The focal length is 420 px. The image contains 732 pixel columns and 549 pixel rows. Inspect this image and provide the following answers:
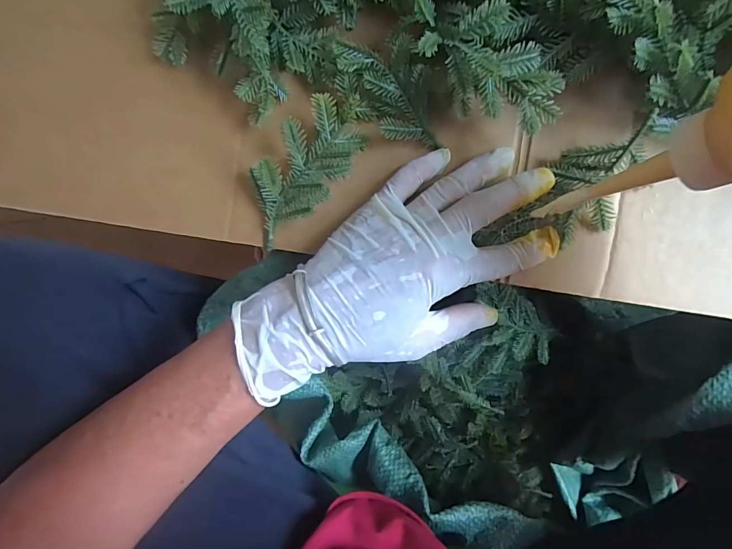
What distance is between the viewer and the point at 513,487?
17.78 inches

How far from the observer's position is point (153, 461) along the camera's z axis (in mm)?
222

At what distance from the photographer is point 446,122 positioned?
271mm

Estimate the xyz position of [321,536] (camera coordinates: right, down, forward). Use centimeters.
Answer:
(-3.2, 19.5, 31.3)

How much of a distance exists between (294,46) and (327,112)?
4.8cm

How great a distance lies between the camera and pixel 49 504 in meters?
0.22

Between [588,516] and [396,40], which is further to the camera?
[588,516]

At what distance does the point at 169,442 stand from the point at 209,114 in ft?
0.69

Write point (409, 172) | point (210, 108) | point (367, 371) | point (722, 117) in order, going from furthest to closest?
point (367, 371), point (210, 108), point (409, 172), point (722, 117)

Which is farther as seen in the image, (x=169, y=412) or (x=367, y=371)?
(x=367, y=371)

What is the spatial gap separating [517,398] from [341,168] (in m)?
0.33

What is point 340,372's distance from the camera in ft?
1.44

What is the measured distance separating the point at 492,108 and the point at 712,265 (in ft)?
0.55

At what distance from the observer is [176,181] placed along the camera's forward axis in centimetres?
30.3

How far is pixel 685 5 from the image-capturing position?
0.20m

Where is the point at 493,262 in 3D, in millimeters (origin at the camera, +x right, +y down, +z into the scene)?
(75, -7, 244)

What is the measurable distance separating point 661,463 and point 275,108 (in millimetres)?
470

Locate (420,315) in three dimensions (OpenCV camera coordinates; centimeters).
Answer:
(3.1, 2.3, 23.3)

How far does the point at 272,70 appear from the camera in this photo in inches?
10.75

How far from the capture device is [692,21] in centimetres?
19.2

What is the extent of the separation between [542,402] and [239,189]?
400 millimetres

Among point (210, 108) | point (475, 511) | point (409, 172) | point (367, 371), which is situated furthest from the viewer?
point (367, 371)

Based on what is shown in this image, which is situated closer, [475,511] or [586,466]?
[475,511]
